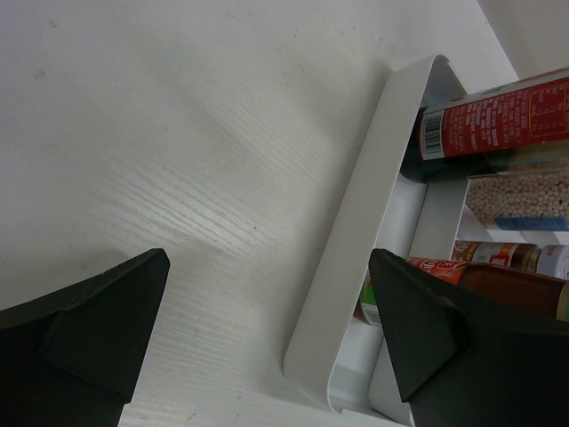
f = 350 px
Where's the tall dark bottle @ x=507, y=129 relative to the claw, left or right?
right
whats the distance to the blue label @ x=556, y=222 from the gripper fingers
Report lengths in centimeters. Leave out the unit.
25.8
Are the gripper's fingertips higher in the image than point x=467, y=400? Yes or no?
Yes
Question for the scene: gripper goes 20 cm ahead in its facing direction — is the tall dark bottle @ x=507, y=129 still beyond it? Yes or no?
No
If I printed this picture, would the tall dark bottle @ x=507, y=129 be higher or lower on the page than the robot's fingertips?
Higher
